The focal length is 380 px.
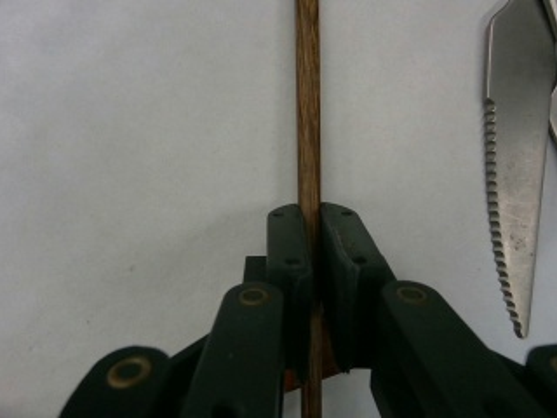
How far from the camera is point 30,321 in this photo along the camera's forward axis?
10.6cm

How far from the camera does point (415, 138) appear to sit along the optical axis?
0.115m

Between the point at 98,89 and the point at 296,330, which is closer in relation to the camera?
the point at 296,330

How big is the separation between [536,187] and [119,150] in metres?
0.125

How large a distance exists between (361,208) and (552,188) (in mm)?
60

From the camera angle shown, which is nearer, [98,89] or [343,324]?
[343,324]

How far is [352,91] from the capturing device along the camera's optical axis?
4.54 inches

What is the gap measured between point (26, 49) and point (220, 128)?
61 mm

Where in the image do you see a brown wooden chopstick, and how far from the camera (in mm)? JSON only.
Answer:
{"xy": [307, 105], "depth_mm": 111}

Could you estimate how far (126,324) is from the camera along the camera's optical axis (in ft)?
0.353

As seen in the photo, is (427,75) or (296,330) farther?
(427,75)

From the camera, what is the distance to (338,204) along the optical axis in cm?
10.7

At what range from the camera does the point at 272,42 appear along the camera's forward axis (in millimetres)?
115

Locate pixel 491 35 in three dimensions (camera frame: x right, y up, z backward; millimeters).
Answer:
(66, 53, -115)

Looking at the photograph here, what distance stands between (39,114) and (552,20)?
0.510ft

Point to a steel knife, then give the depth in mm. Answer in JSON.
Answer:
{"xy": [509, 175], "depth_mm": 113}

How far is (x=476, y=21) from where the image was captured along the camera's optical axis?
11.9 centimetres

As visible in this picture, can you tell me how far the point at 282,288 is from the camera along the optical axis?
0.235 ft

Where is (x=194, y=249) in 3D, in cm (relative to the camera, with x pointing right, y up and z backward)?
(-2.5, -1.2, -11.0)
